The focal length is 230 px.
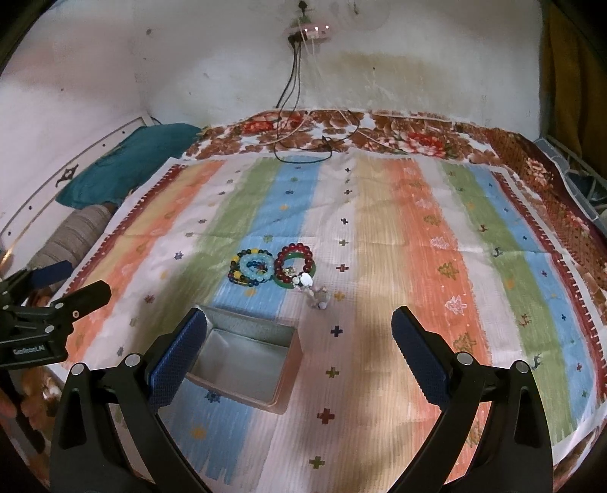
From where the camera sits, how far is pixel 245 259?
0.414 m

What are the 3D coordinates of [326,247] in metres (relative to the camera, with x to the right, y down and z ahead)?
(0.041, 0.000, 0.410)

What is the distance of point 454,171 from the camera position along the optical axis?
0.583 m

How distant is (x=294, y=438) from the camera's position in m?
0.193

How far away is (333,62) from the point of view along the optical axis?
0.720 meters

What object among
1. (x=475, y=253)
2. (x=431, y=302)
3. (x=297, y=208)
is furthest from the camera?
(x=297, y=208)

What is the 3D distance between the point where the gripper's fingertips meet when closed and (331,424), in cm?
17.8

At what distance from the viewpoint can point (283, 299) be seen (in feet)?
1.132

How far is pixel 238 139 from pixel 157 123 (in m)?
0.639

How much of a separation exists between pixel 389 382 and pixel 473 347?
13.8 centimetres

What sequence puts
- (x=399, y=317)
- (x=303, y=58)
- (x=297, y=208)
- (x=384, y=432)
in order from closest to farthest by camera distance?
1. (x=399, y=317)
2. (x=384, y=432)
3. (x=297, y=208)
4. (x=303, y=58)

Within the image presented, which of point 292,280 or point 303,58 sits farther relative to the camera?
point 303,58

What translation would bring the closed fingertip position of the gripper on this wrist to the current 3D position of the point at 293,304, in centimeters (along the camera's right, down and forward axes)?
(-1.5, 4.7, 20.6)

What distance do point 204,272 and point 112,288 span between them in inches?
9.38

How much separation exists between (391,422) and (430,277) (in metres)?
0.236

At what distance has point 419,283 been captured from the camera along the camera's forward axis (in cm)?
33.4

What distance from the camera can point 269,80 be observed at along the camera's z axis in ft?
2.688

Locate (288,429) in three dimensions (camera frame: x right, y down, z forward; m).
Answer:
(-0.016, 0.203, 0.204)

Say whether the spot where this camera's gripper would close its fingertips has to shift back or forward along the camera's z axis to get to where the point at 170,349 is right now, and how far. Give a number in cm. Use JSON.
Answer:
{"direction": "back", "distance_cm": 5.5}

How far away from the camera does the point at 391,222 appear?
440 mm

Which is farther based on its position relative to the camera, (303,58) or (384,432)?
(303,58)

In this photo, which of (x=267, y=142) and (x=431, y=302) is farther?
(x=267, y=142)

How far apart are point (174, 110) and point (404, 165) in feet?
3.768

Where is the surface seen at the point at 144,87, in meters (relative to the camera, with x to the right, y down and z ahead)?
(-0.893, -0.901, 0.847)

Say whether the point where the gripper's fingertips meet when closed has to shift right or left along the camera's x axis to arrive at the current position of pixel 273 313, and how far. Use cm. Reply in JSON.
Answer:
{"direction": "left", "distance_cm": 4.4}

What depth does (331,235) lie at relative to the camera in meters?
0.429

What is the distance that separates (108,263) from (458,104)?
1362 mm
